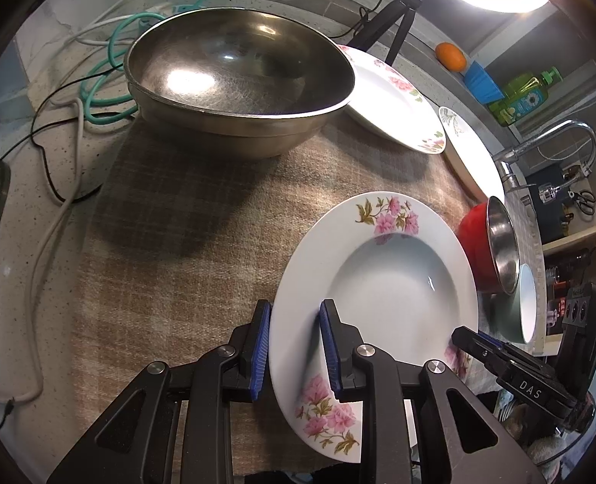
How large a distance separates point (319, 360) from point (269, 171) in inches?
5.06

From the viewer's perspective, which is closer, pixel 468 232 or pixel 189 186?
pixel 189 186

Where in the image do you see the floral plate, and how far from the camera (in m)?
(380, 282), 0.165 m

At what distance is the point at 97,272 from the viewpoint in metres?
0.103

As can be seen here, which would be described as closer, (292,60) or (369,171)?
(292,60)

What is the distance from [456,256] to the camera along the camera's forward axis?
180 mm

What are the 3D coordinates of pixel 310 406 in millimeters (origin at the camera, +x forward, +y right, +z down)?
(107, 7, 91)

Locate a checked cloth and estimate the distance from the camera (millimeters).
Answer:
(178, 229), 132 millimeters

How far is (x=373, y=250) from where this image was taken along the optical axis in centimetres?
15.8

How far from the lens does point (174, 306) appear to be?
12.0 centimetres

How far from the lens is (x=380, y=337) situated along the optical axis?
0.155 meters

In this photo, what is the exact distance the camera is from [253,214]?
0.499 feet

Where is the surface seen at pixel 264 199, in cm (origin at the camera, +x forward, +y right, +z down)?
(15.8, -2.3, -2.9)

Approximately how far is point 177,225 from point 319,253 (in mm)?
89

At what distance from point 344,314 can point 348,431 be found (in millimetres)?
82

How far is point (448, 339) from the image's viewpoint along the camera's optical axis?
166 millimetres

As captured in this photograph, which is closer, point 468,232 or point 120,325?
point 120,325

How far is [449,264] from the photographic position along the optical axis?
0.176 m
